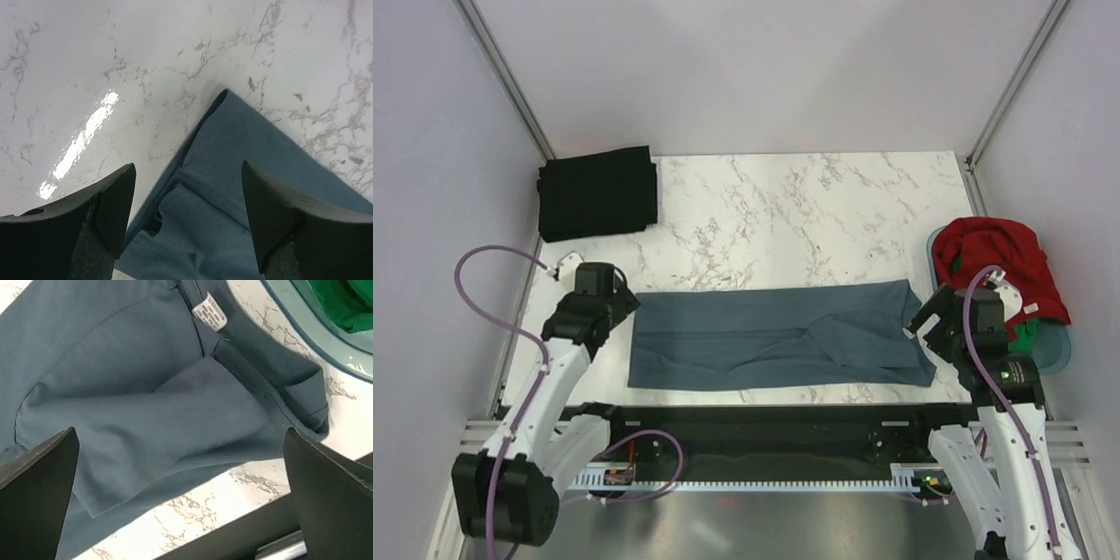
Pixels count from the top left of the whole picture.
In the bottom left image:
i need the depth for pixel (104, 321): 31.6 cm.
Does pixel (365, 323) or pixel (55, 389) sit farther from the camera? Pixel (55, 389).
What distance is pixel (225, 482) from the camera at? 31.4 cm.
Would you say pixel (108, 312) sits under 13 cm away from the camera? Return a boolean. False
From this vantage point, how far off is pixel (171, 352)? 30.3 cm.
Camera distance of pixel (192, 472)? 31.7 cm.
